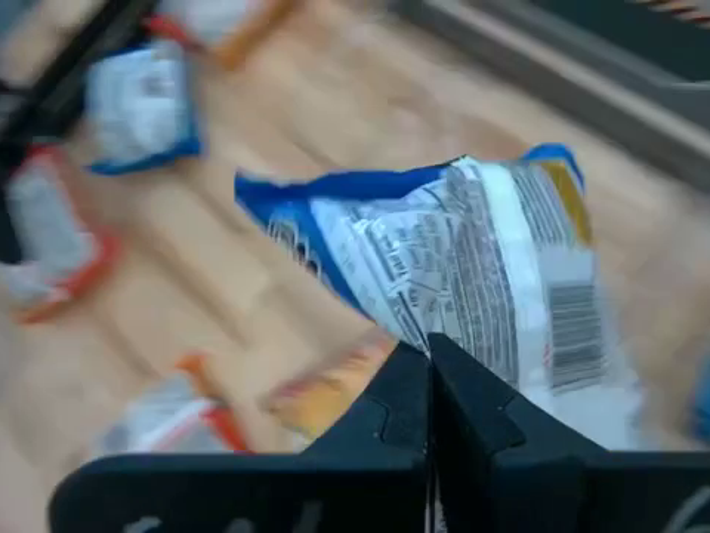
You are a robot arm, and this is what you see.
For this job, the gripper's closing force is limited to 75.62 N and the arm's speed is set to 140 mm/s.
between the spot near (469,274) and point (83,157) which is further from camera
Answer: Point (83,157).
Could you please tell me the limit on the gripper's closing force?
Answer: The gripper's closing force is limited to 75.62 N.
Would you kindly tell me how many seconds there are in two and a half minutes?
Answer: There are 150 seconds in two and a half minutes.
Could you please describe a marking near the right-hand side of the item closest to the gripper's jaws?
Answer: It has a barcode made of dark parallel lines.
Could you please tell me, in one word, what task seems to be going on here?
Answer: Grasping
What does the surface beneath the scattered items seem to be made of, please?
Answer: The surface seems to be made of light-coloured wood.
